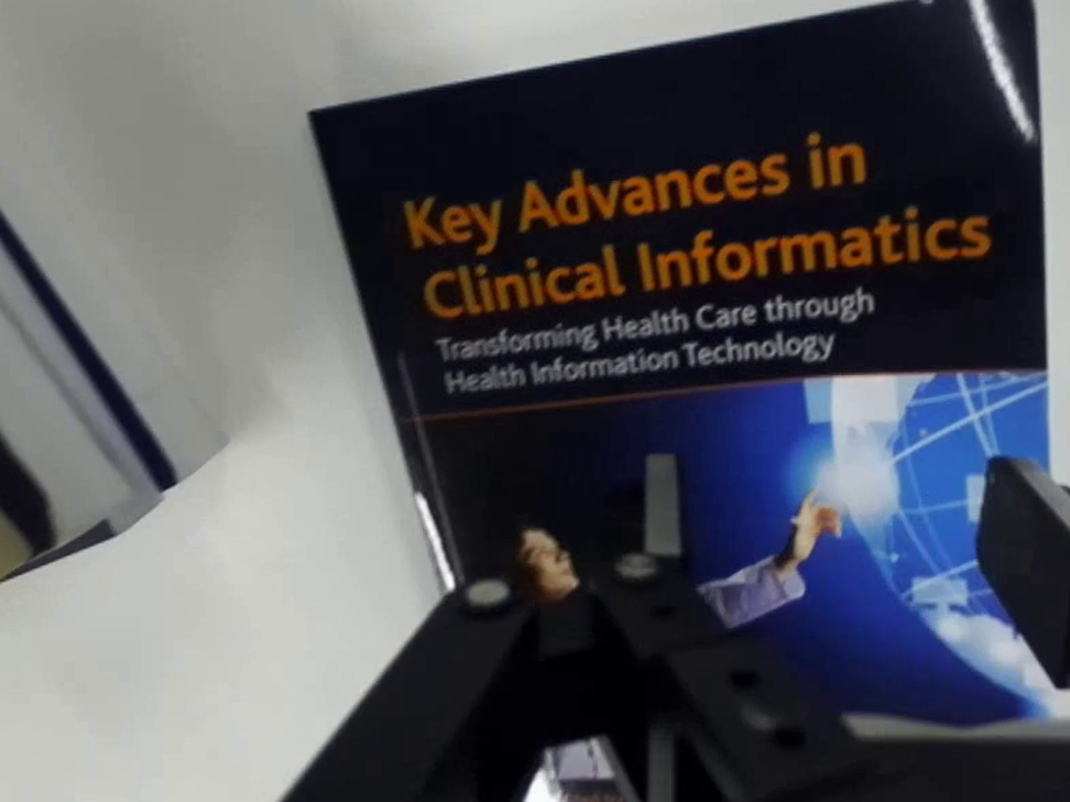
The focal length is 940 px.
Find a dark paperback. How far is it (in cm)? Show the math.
Position in the image: (694, 238)
Edges: (408, 463), (1044, 344)
Size in pixels = √((1044 - 408)² + (463 - 344)²) = 647 px
Actual size ≈ 15.5 cm
Depth = focal length · actual size / size in pixels = 940 · 15.5 / 647 = 22.5 cm
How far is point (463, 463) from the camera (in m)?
0.237
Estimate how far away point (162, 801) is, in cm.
31.4
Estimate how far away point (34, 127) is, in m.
0.234
